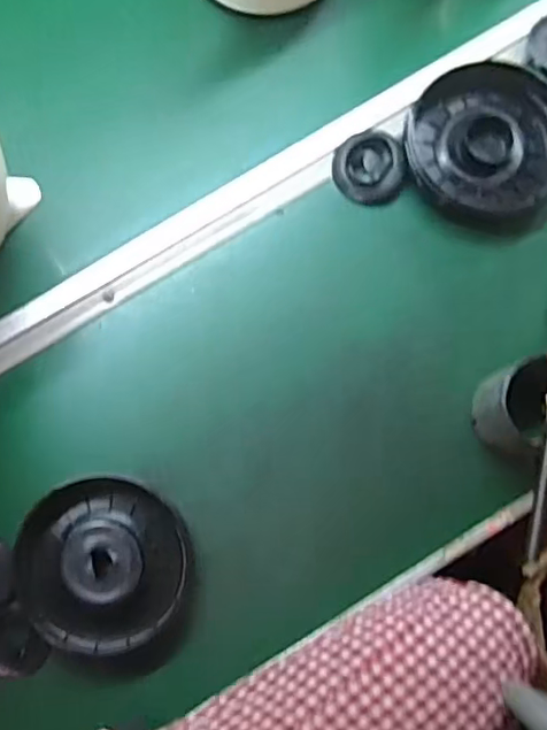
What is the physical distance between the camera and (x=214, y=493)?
1.720 ft

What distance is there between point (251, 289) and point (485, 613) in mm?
316

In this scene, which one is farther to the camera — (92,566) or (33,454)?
(33,454)

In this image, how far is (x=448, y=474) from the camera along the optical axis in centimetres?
56.3

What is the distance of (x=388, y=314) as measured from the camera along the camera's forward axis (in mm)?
586

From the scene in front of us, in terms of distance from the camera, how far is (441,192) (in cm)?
61.4

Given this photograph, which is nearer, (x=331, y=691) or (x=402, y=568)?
(x=331, y=691)

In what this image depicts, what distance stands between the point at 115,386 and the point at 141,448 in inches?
2.31

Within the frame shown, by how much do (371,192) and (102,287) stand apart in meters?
0.251

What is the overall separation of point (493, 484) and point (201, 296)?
29.3cm

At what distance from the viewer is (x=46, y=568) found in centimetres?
48.6

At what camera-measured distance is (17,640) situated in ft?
1.533

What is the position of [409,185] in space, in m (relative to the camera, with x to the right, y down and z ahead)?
(0.113, -0.152, 0.611)

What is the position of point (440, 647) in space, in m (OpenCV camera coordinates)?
(0.116, 0.202, 0.461)

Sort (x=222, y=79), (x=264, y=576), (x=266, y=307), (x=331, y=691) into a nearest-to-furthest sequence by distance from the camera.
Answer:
(x=331, y=691), (x=264, y=576), (x=266, y=307), (x=222, y=79)

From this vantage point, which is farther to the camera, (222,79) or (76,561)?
(222,79)

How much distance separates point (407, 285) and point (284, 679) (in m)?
0.343

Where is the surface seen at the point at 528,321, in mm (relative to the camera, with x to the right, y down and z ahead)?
(210, -32, 596)

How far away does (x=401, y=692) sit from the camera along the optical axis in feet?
1.442

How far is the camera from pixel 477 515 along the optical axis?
0.559m

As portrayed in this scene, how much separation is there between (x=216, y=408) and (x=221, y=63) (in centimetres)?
33.7

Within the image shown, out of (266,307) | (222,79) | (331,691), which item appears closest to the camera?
(331,691)

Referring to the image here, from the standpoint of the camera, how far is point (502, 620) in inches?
18.97
